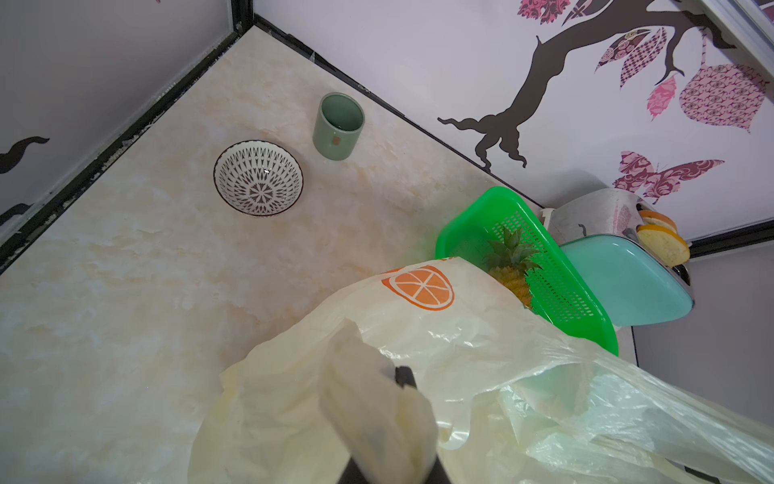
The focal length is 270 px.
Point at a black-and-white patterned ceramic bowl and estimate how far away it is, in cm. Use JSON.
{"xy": [259, 177], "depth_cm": 42.1}
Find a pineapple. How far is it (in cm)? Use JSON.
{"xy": [509, 261], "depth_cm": 51.3}
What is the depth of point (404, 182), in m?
0.565
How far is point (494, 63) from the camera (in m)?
0.527
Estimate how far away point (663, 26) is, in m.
0.421
